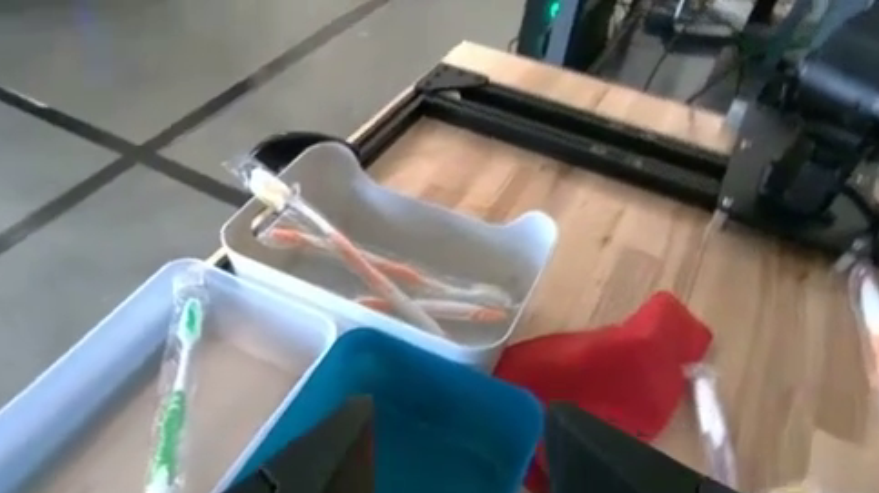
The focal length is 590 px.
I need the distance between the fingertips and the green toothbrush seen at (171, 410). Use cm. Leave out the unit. 29.0
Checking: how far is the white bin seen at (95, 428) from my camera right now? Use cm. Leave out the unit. 36.0
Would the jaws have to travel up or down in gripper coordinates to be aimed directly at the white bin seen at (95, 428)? down
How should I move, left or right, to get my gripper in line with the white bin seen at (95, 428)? left
